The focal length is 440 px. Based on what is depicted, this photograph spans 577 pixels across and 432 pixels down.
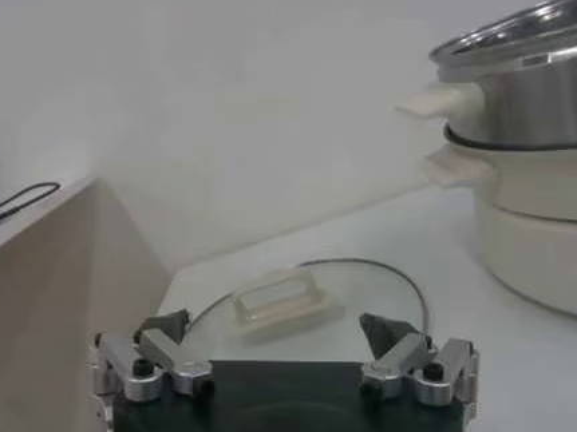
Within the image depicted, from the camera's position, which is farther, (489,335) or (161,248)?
(161,248)

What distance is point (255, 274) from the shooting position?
2.042ft

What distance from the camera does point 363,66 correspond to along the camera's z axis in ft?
2.160

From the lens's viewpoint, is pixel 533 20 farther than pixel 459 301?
Yes

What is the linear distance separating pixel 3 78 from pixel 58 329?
45.2 centimetres

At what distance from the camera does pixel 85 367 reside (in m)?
0.816

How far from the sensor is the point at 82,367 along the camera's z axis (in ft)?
2.677

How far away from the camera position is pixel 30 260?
756mm

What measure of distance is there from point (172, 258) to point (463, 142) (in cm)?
53.0

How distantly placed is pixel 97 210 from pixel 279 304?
0.446m

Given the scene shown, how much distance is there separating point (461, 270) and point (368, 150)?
27.9 centimetres

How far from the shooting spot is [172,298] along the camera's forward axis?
2.113ft

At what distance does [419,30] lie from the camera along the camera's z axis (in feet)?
2.110

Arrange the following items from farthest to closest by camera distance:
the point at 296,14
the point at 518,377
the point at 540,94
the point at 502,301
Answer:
the point at 296,14 > the point at 502,301 > the point at 518,377 > the point at 540,94

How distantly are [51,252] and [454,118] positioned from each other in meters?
0.695

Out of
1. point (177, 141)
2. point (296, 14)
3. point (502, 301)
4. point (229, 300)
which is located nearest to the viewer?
point (502, 301)

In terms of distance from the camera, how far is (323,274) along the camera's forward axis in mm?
551

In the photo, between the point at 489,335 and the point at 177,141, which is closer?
the point at 489,335

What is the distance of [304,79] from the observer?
66.5 centimetres

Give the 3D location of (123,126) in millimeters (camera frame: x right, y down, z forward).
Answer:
(-266, -144, 691)

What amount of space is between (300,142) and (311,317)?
31.2 cm

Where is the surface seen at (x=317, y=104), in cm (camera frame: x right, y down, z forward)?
(4.4, -16.9, 67.6)

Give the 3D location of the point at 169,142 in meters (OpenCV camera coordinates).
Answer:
(-0.193, -0.118, 0.697)
